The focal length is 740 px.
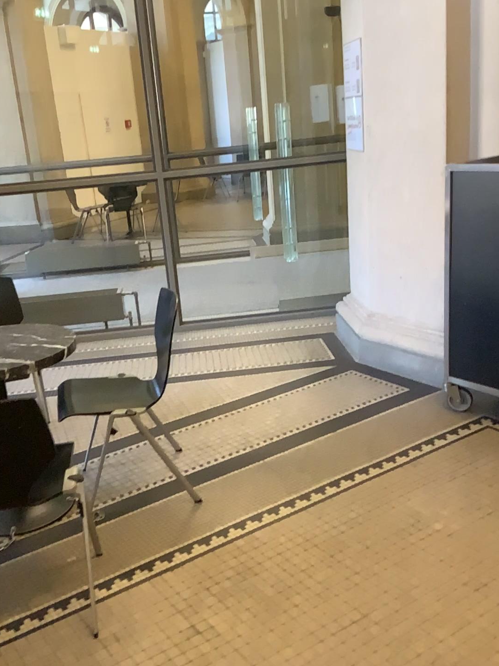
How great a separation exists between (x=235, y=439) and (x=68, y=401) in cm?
82

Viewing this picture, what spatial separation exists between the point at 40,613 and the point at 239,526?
80cm

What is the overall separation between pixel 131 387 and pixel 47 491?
50.9 inches

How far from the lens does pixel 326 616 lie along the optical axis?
228 cm

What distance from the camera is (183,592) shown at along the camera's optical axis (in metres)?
2.46

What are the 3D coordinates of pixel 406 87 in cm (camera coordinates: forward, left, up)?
(387, -81, 126)

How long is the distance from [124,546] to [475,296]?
1.89 m

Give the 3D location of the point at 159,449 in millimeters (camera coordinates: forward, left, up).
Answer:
(3089, 380, -490)

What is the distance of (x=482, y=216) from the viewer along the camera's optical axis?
3272mm

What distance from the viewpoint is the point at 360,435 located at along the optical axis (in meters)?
3.50

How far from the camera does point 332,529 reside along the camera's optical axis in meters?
2.75

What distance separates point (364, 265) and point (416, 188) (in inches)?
24.1

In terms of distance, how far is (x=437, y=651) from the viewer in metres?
2.10

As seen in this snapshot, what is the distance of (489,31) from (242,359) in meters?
2.26

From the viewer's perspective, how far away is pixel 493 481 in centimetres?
301

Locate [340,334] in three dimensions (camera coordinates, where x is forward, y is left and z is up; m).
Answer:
(4.71, -0.57, -0.01)

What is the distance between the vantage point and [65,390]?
3421 mm

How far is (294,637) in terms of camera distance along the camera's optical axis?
7.21ft
